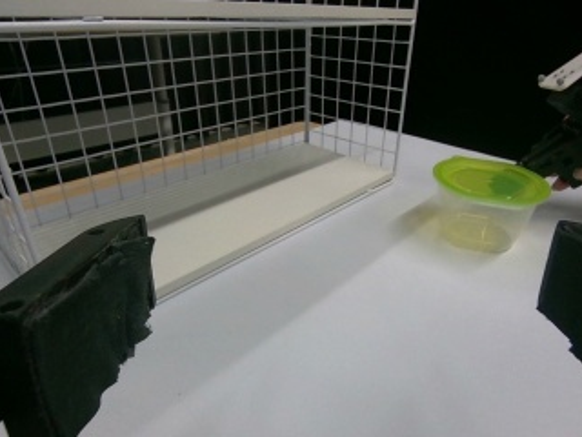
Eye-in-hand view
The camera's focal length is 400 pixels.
Camera distance of the spot at [219, 239]?
[A] 0.213 metres
[B] 0.127 metres
[C] 0.598 metres
[D] 0.357 metres
Answer: [D] 0.357 metres
Which is further into the scene, the spot at [426, 241] or the spot at [401, 186]?
[A] the spot at [401, 186]
[B] the spot at [426, 241]
Answer: [A] the spot at [401, 186]
What's the camera's distance to the spot at [339, 290]?
[A] 0.682 metres
[B] 0.068 metres
[C] 0.316 metres
[D] 0.146 metres
Answer: [C] 0.316 metres
For my depth test, please say which of the spot at [481, 117] and the spot at [530, 310] is the farther object.
[A] the spot at [481, 117]
[B] the spot at [530, 310]
Answer: [A] the spot at [481, 117]
Give an estimate of the distance between the spot at [219, 239] and the spot at [481, 117].
[A] 0.391 metres
[B] 0.606 metres
Answer: [B] 0.606 metres
Give me the range from the camera to the spot at [242, 330].
[A] 0.518 metres
[B] 0.277 metres
Answer: [B] 0.277 metres
Can you estimate how far the spot at [426, 241] is from the spot at [530, 310]?
[A] 0.391 metres
[B] 0.209 metres
[C] 0.112 metres
[D] 0.060 metres
Answer: [C] 0.112 metres
The spot at [242, 330] from the spot at [339, 290], distance?
[A] 0.044 metres
[B] 0.084 metres
Answer: [B] 0.084 metres
